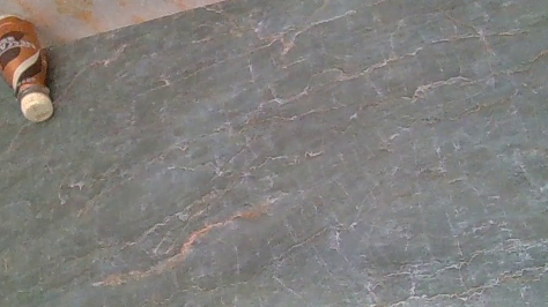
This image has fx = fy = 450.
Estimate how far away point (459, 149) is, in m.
0.306
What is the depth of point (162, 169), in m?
0.419
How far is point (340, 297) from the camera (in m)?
0.297
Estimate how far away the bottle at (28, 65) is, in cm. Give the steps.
Real size ≈ 5.3 cm
Edge pixels: (2, 76), (45, 59)
Size in pixels = √((45 − 2)² + (76 − 59)²) = 46 px
Distance from the camera = focal length × real size / size in pixels = 450 × 5.3 / 46 = 51.8 cm
